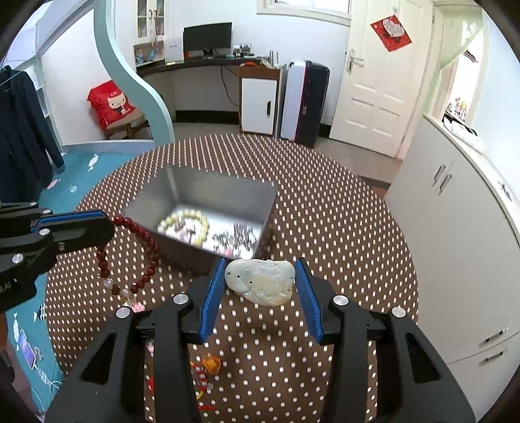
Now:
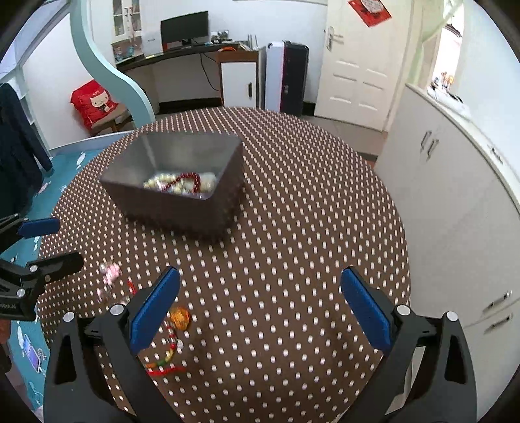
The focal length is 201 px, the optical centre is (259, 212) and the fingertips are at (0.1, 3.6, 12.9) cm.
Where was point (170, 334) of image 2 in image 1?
[201, 378]
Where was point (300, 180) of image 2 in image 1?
[317, 225]
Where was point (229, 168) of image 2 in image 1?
[267, 222]
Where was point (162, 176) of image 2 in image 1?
[185, 211]
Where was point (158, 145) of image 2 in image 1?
[182, 178]
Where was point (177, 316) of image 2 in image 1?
[209, 363]
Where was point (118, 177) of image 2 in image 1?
[140, 213]
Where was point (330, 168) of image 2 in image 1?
[347, 207]
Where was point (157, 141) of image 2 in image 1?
[182, 173]
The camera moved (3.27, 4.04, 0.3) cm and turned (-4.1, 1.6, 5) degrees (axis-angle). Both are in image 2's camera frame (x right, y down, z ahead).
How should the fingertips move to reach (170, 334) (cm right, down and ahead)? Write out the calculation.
In image 1: (201, 378)
Lens distortion: too large to triangulate
Depth ≈ 13.9 cm
Right of the camera ≈ -7.8 cm
Down from the camera ≈ 10.7 cm
Offset = (right, down, depth) - fingertips = (-7.8, 10.7, 13.9) - (0.1, 3.6, 12.9) = (-7.9, 7.1, 1.0) cm
Between the fingers? no
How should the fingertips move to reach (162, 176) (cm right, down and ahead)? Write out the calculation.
In image 1: (185, 211)
Lens distortion: too large to triangulate
Depth ≈ 25.4 cm
Right of the camera ≈ -13.6 cm
Down from the camera ≈ -5.1 cm
Offset = (right, down, depth) - fingertips = (-13.6, -5.1, 25.4) - (0.1, 3.6, 12.9) = (-13.7, -8.7, 12.5) cm
Between the fingers? no
